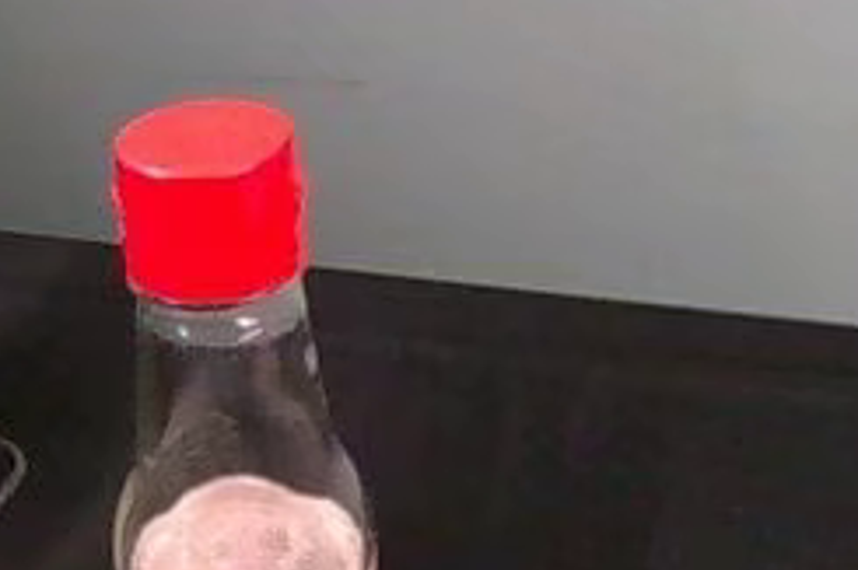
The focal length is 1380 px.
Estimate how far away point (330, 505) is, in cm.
24.3
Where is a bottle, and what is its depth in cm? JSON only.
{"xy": [243, 522], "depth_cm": 23.5}
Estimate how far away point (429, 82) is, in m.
0.828
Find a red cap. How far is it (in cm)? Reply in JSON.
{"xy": [204, 169], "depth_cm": 21.1}
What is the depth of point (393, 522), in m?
0.397
